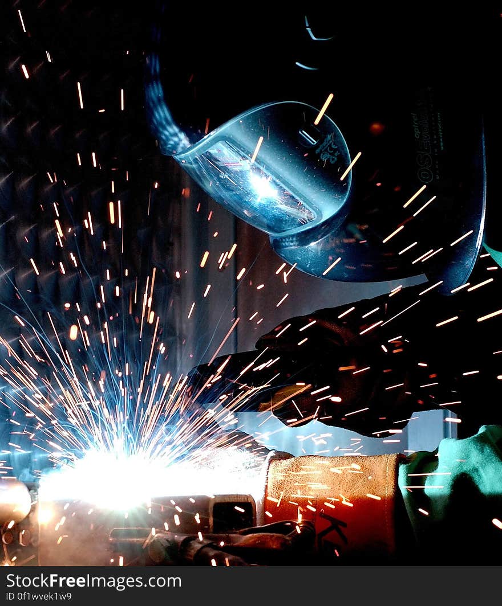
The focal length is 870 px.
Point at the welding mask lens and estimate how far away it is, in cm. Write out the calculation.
Position in the image: (275, 168)
Edges: (174, 155), (350, 176)
Apparent size = √((350 - 174)² + (176 - 155)²) = 177 px
Actual size ≈ 13.5 cm
Distance = focal length × actual size / apparent size = 870 × 13.5 / 177 = 66.4 cm
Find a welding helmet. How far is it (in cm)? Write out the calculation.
Position in the image: (335, 139)
Edges: (153, 49), (483, 211)
Apparent size = √((483 - 153)² + (211 - 49)²) = 368 px
Actual size ≈ 27.1 cm
Distance = focal length × actual size / apparent size = 870 × 27.1 / 368 = 64.1 cm
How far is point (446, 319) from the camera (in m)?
0.73
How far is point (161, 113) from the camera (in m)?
0.62
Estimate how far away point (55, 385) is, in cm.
84.4
